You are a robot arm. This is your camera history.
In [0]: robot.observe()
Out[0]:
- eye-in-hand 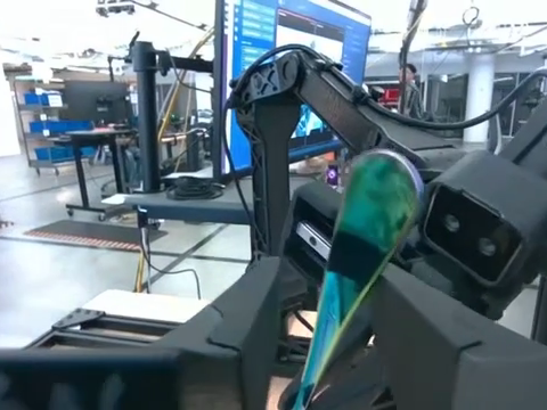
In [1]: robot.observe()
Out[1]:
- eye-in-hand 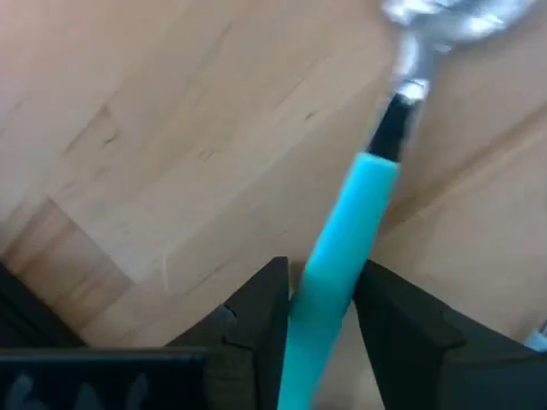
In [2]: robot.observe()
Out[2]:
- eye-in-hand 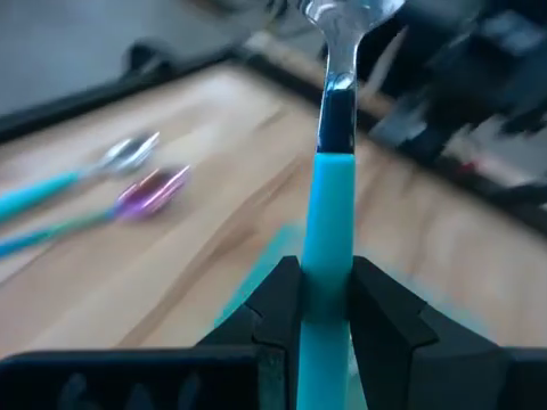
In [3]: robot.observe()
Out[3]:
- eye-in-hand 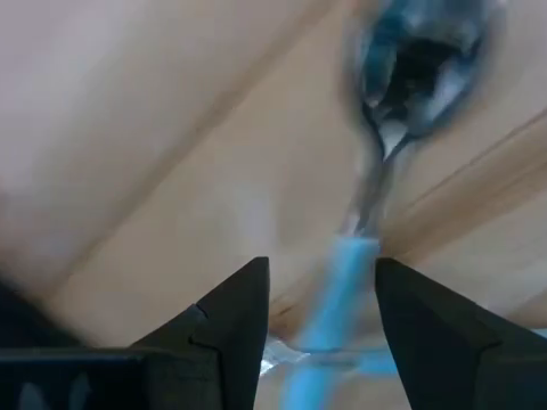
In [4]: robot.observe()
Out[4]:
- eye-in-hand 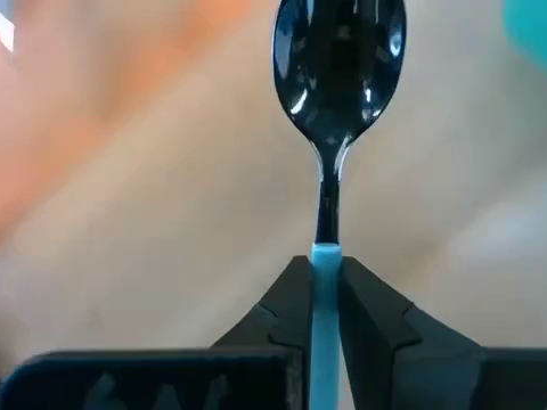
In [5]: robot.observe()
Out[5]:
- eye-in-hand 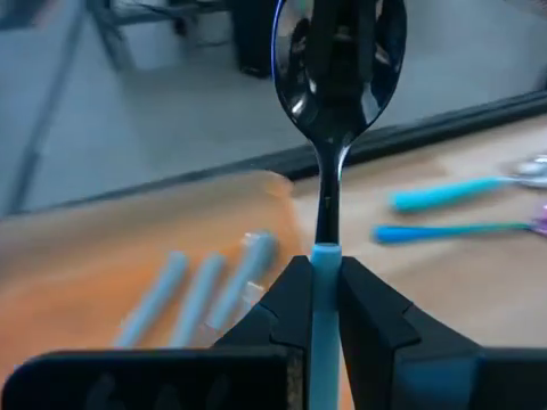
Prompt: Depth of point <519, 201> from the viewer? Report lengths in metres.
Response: 0.33 m

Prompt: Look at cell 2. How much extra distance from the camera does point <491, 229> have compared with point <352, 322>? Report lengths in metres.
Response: 0.42 m

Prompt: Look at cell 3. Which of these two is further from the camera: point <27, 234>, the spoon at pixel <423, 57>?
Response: point <27, 234>

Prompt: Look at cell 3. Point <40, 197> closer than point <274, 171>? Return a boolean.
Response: false

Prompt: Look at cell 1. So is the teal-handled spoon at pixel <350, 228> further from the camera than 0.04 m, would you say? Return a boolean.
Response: true

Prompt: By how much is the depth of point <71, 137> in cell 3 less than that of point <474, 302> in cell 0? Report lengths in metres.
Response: 0.06 m

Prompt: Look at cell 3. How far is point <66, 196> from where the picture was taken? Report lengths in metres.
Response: 0.12 m

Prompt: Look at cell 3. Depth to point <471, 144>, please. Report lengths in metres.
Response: 0.09 m

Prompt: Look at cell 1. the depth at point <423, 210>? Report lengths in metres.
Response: 0.09 m

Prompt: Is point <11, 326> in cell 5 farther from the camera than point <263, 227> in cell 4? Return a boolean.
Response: true

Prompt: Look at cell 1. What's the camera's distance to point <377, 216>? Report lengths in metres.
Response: 0.09 m

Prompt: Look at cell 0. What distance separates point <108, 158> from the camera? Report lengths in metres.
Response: 4.93 m

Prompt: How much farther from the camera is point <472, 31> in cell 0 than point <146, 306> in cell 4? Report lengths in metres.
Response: 3.93 m

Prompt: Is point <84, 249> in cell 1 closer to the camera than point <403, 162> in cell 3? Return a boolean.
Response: false

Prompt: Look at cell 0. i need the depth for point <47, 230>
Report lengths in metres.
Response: 3.90 m

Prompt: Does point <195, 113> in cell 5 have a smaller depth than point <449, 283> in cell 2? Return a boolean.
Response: false

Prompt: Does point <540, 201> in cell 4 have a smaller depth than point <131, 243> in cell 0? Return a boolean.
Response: true

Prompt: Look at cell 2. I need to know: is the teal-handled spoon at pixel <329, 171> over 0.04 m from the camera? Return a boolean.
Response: true

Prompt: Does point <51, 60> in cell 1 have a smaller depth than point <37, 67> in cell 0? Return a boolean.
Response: true

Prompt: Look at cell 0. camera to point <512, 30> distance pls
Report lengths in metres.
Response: 4.06 m

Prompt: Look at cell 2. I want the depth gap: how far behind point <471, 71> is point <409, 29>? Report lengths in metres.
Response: 0.57 m

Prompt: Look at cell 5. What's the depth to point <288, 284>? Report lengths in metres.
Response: 0.08 m

